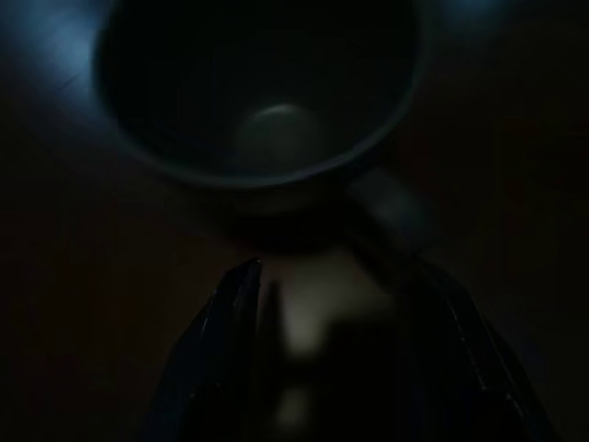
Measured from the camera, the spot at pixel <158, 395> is 6 cm away.
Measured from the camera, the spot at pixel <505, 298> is 15 cm away.
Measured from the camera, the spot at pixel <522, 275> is 15 cm away.
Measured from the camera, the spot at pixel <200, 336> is 7 cm away.
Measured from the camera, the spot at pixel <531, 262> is 15 cm away.
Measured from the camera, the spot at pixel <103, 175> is 18 cm away.
